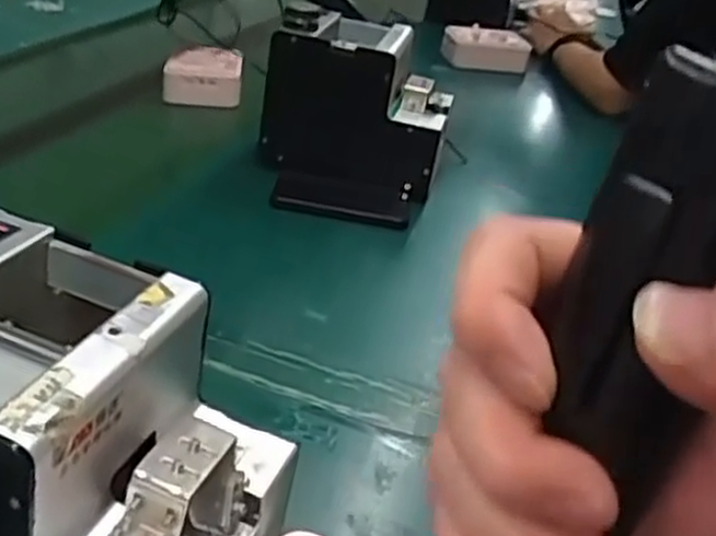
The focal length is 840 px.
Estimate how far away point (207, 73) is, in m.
1.05
